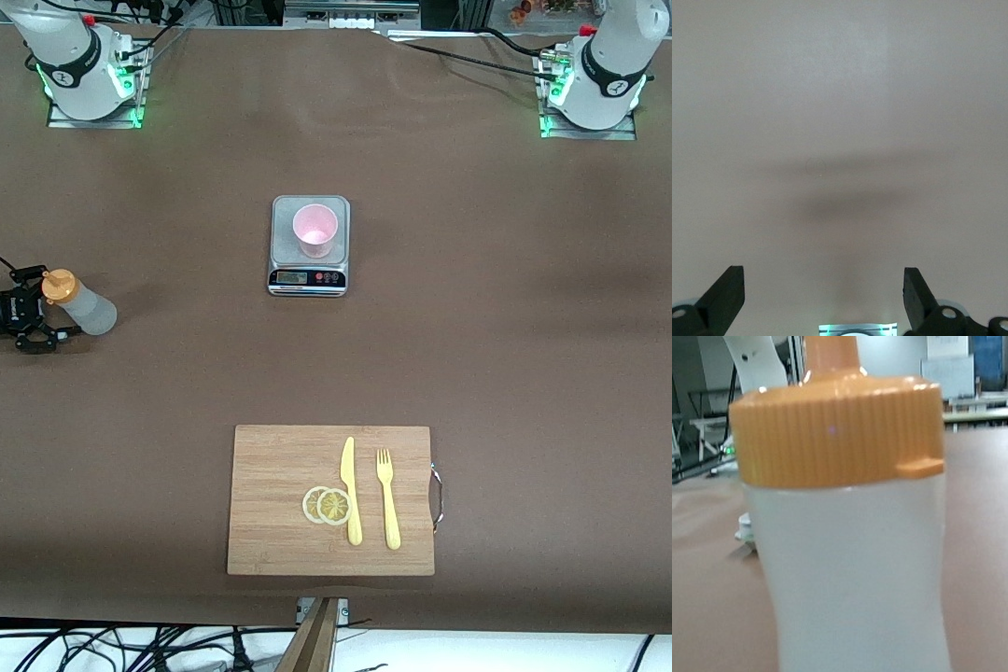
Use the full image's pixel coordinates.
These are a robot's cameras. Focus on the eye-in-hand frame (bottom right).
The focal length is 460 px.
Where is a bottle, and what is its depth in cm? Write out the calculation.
Location: (854, 614)
Opposite edges: (762, 566), (942, 549)
Size in pixels = sqrt((942 - 762)**2 + (566 - 549)**2) = 181 px
Physical size ~ 4.4 cm
Distance = focal length * physical size / size in pixels = 460 * 4.4 / 181 = 11.2 cm
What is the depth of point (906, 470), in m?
0.10
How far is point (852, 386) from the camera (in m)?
0.09
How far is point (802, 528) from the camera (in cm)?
9.9
